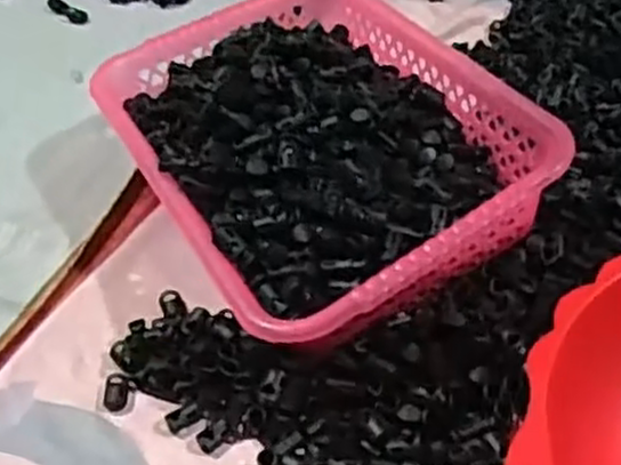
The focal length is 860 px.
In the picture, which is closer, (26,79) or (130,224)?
(130,224)

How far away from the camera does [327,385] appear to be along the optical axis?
0.474 meters

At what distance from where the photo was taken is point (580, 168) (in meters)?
0.555

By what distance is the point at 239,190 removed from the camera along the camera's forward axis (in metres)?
0.511

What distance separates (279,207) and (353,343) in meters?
0.088

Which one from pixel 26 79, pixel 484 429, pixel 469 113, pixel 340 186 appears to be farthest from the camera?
pixel 26 79

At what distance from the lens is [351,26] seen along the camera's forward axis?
671 mm

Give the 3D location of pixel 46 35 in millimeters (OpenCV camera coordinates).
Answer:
(-243, -181, 813)

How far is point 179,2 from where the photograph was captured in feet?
2.718

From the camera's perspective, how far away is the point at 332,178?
0.503 m

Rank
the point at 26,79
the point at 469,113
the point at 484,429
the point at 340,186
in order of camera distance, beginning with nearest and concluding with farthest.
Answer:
the point at 484,429
the point at 340,186
the point at 469,113
the point at 26,79

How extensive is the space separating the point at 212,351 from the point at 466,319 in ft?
0.482

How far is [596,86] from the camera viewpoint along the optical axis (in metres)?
0.596

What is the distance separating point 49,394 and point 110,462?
0.064 m

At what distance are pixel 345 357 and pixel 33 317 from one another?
0.209m

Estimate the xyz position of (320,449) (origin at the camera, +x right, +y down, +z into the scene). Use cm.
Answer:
(0.5, 11.7, 46.3)

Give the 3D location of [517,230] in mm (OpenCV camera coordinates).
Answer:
(126, -1, 522)

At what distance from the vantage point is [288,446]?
462 mm

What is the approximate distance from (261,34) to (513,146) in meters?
0.190

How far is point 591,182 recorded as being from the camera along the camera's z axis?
1.798ft

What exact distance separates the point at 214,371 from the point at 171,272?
10.1 cm

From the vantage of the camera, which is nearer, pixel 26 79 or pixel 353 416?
pixel 353 416

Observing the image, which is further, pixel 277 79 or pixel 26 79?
pixel 26 79
